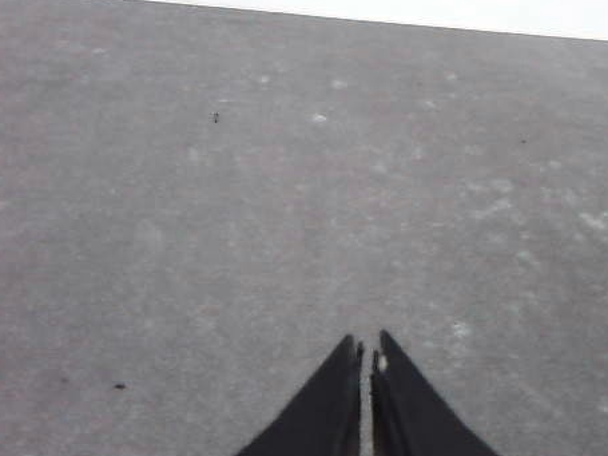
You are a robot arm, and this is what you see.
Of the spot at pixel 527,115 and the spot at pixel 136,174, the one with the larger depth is the spot at pixel 527,115.
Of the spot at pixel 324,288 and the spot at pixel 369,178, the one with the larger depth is the spot at pixel 369,178.
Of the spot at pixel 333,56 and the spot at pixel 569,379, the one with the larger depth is the spot at pixel 333,56.
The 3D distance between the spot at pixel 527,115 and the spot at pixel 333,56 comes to 198 millimeters.
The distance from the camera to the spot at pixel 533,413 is 251 millimeters.
